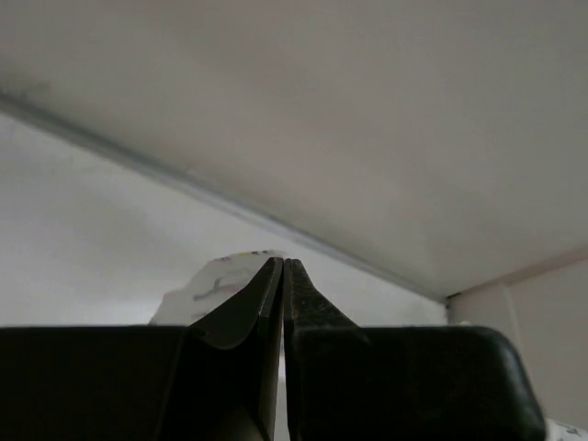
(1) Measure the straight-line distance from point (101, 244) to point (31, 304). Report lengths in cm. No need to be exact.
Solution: The distance from point (101, 244) to point (31, 304) is 11 cm.
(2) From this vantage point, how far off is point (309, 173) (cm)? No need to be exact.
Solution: From the viewpoint of this photo, point (309, 173) is 59 cm away.
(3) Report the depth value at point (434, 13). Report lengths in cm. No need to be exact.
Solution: From the lens, point (434, 13) is about 37 cm away.
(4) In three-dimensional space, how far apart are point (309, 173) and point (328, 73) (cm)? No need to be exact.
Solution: A string stretched from point (309, 173) to point (328, 73) would measure 19 cm.
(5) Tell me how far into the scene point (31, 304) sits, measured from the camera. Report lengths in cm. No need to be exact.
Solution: In this image, the depth of point (31, 304) is roughly 41 cm.
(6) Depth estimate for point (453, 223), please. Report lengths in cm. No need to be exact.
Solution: From the lens, point (453, 223) is about 70 cm away.
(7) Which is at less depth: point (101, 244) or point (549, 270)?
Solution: When point (101, 244) and point (549, 270) are compared by distance to the camera, the closer is point (101, 244).
